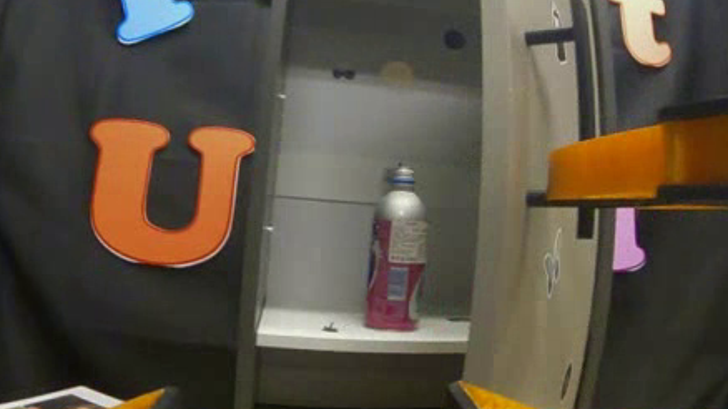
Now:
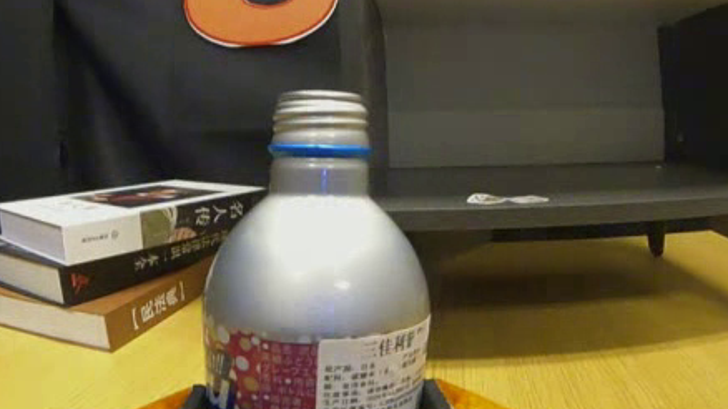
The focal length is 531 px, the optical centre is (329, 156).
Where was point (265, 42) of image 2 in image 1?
[161, 263]
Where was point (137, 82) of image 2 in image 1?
[41, 272]
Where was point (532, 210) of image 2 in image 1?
out of view
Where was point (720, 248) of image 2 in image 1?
out of view
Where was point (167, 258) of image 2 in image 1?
out of view
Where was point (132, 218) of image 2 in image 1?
out of view
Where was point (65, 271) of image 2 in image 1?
out of view
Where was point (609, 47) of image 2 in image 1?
hidden
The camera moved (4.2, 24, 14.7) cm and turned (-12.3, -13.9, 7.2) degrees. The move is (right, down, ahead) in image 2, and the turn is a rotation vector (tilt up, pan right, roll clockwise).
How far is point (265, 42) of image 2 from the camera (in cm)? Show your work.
In image 1: (161, 263)
Lens distortion: too large to triangulate
Estimated depth ~ 83.3 cm
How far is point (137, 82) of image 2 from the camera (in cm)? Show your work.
In image 1: (41, 272)
Lens distortion: too large to triangulate
Estimated depth ~ 86.8 cm
